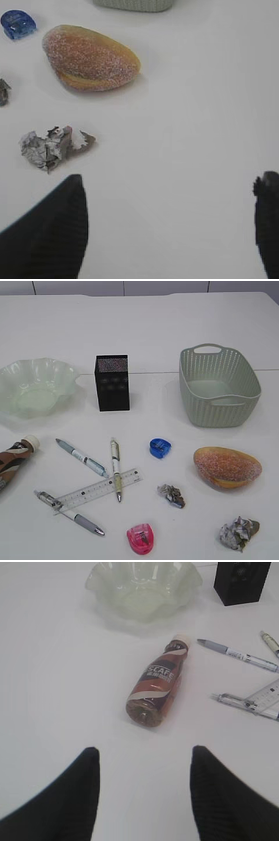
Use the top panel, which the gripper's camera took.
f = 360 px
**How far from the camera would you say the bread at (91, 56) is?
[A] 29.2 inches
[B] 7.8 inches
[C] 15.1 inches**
C

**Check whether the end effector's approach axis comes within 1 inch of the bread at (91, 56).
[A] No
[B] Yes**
A

